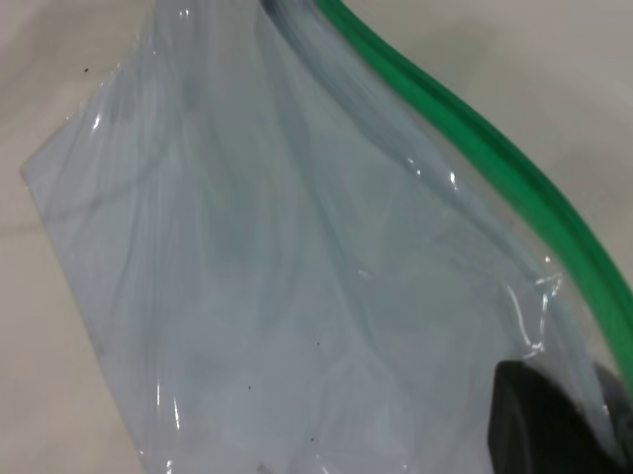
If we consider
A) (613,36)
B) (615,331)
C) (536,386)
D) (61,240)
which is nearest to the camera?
(536,386)

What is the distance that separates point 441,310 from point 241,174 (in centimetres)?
12.4

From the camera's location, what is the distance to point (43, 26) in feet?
1.346

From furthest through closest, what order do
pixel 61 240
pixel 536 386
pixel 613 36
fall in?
pixel 61 240 → pixel 613 36 → pixel 536 386

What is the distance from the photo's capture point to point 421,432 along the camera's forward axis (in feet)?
0.774

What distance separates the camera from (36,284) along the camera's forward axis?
328 millimetres

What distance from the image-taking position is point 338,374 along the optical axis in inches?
10.06

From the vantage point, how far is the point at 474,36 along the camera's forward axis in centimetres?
30.2

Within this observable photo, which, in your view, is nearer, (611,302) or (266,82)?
(611,302)

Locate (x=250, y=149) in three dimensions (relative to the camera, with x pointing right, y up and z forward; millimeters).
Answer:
(-31, 48, 312)

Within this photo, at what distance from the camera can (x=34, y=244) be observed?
0.339 metres

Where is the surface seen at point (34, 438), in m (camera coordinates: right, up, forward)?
(-0.134, -0.096, 0.294)

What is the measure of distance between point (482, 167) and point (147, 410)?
0.188m

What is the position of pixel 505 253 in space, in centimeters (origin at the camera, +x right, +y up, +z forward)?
(8.0, -0.5, 24.8)

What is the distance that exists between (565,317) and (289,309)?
11.4 centimetres

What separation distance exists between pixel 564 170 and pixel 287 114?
13.5 centimetres

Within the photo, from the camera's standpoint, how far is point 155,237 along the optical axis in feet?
1.032

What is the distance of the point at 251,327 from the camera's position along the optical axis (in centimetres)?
27.6

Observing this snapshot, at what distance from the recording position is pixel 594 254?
0.241 metres

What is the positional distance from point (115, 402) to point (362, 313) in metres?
0.126

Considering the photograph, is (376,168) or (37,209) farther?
(37,209)

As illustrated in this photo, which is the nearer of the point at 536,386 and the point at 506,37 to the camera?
the point at 536,386
